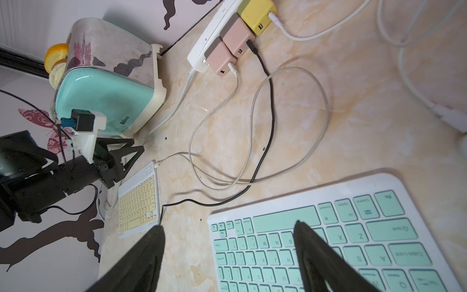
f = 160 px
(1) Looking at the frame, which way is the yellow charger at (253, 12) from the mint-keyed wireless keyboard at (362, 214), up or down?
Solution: up
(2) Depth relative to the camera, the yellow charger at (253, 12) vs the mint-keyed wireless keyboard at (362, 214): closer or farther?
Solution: farther
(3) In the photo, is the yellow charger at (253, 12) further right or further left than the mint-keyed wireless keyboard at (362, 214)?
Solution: left
